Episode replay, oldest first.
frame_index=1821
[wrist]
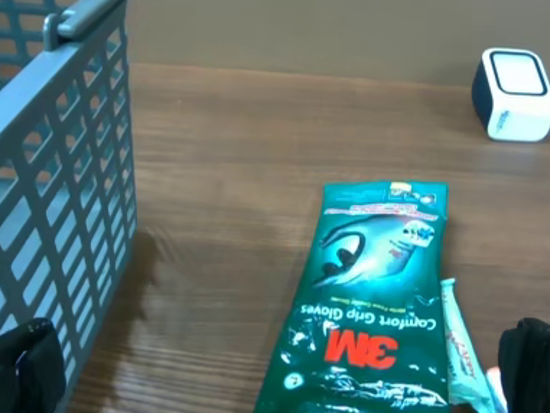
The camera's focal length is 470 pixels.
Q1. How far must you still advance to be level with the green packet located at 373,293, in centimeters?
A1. 25.2

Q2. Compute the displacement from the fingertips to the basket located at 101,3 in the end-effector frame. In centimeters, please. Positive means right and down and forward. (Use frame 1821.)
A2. -10.2, -4.6, 19.9

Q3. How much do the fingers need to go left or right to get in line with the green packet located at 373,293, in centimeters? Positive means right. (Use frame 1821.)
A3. 7.3

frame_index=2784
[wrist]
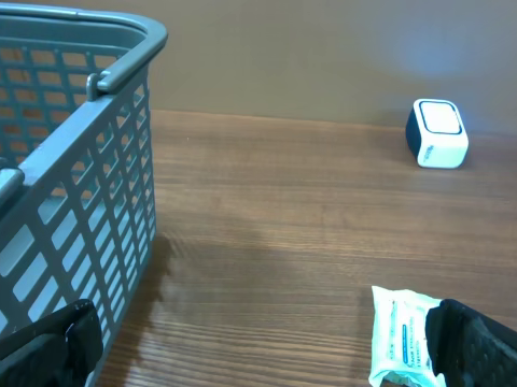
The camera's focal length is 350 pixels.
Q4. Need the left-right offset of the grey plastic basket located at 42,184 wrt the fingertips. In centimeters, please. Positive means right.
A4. -11.6

